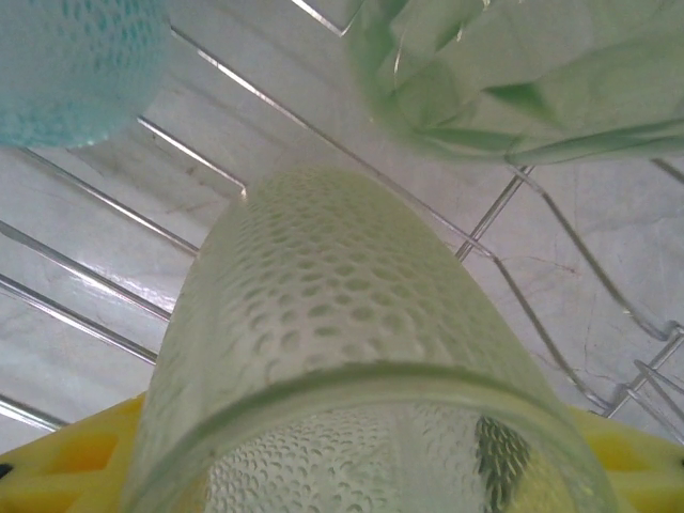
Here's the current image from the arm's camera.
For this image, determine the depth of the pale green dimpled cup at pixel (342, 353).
Looks like 2.2 in.
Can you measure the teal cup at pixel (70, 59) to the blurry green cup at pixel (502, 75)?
About 5.9 in, straight-line.
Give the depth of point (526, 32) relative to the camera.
6.5 in, roughly.
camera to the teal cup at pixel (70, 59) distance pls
Its depth is about 4.0 in.
